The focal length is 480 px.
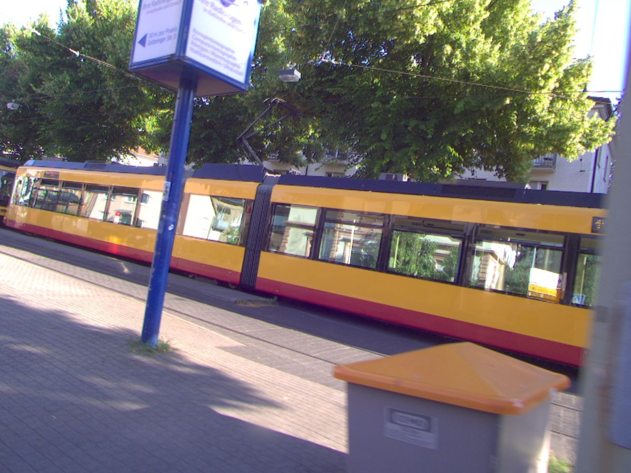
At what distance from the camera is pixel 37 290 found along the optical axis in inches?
313

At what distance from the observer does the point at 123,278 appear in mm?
12499

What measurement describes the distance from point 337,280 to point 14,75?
31.1 meters

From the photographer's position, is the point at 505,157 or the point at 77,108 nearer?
the point at 505,157

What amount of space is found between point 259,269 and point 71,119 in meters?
20.5

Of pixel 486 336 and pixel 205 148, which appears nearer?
pixel 486 336

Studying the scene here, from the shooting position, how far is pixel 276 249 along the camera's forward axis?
495 inches

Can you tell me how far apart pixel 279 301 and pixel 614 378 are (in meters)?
7.73

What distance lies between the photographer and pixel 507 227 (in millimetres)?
9455

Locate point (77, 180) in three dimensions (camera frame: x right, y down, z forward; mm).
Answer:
(-9100, -2076, 18072)

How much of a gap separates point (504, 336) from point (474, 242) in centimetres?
180

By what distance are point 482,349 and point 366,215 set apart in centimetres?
376

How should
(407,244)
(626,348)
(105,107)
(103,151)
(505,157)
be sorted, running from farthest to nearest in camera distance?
(103,151)
(105,107)
(505,157)
(407,244)
(626,348)

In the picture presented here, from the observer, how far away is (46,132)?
27648 mm

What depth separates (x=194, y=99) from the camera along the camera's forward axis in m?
5.46

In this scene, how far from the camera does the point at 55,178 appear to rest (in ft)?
62.7

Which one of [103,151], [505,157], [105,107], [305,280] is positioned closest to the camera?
[305,280]

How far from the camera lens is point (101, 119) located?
2752cm

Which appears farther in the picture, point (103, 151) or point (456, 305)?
point (103, 151)

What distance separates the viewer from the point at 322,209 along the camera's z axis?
37.9 ft

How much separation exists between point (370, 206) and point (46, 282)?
690cm

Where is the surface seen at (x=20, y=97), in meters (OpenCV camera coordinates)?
(-19.55, -8.88, 31.11)

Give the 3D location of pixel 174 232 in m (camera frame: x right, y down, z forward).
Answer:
(-1.62, -0.04, 5.45)
